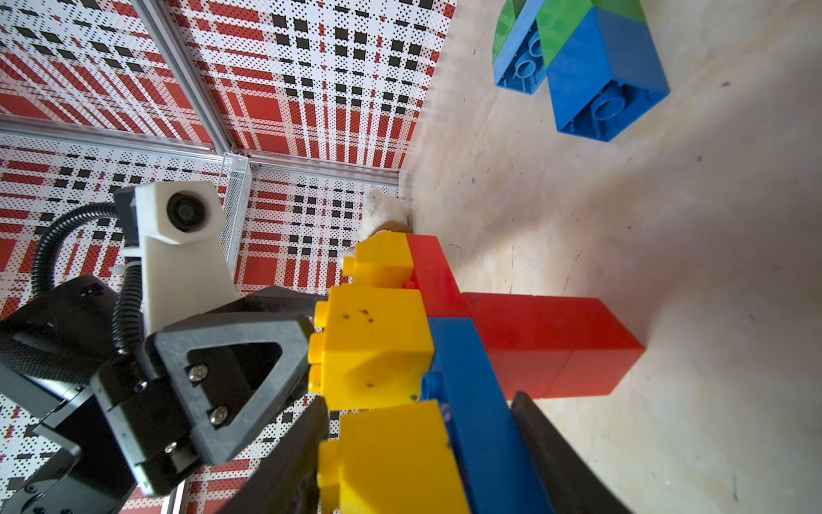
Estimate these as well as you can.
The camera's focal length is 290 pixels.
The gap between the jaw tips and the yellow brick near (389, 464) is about 2.5 centimeters.
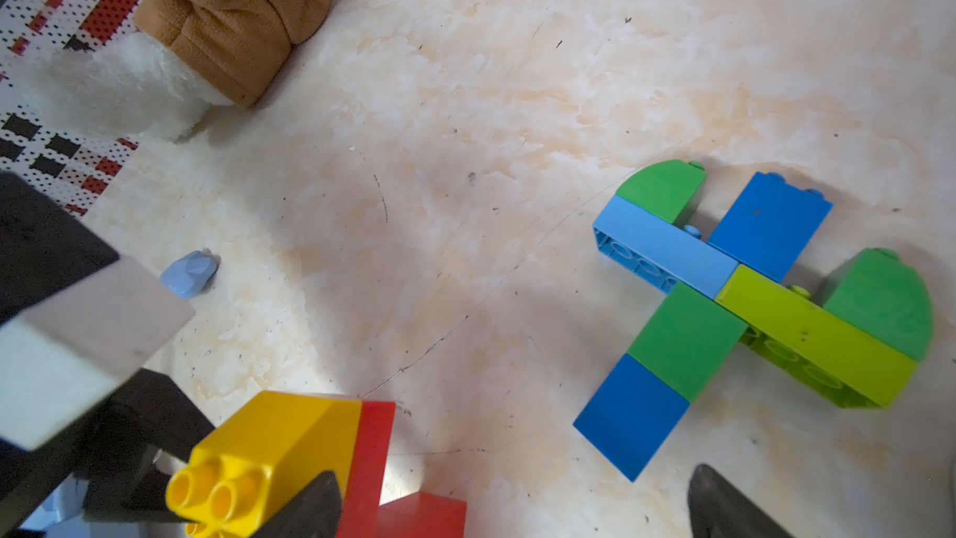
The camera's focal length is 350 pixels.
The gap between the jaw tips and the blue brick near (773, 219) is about 14.9 centimeters.
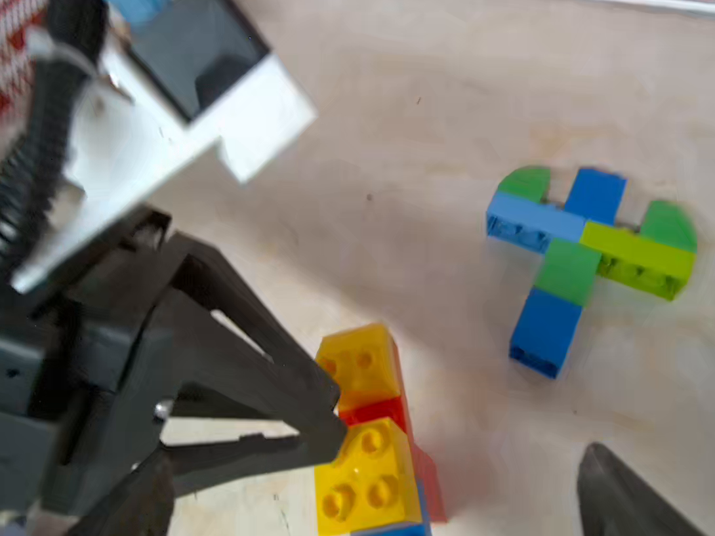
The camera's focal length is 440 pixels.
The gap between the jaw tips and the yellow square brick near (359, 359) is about 10.3 centimeters.
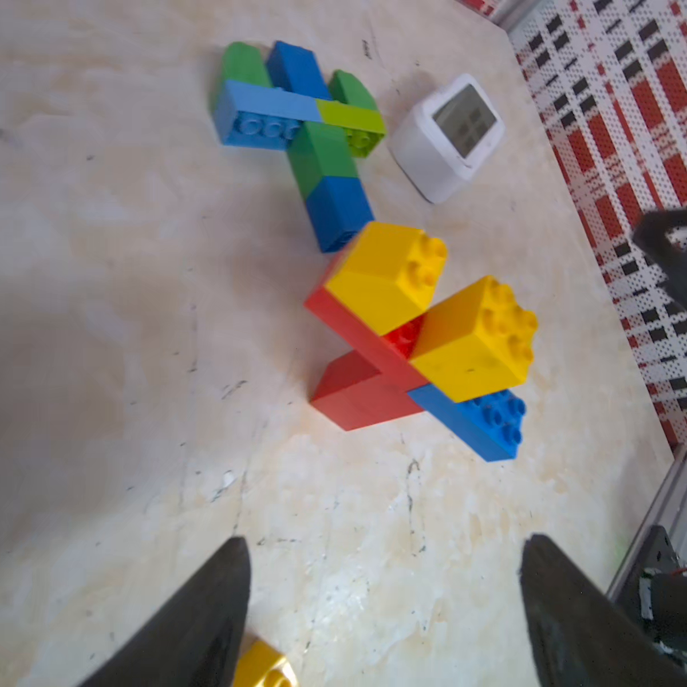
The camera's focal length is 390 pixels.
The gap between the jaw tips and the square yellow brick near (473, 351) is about 7.9 centimeters.
